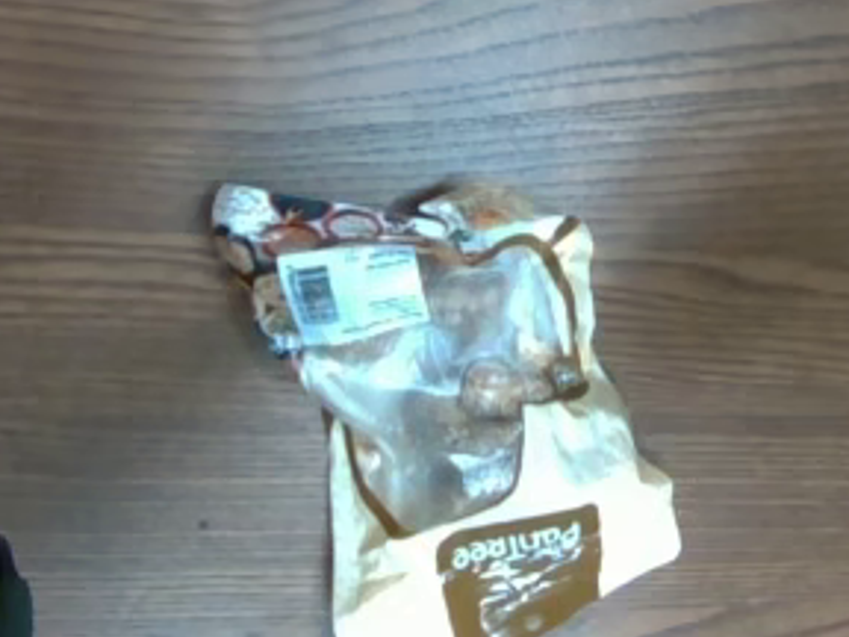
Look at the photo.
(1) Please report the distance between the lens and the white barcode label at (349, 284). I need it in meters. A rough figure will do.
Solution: 0.35 meters.
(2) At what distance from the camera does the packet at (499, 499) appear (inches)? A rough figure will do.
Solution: 15 inches.
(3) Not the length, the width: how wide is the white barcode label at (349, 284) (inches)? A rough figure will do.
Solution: 2 inches.
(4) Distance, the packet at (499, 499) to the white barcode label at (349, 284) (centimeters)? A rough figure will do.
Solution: 10 centimeters.
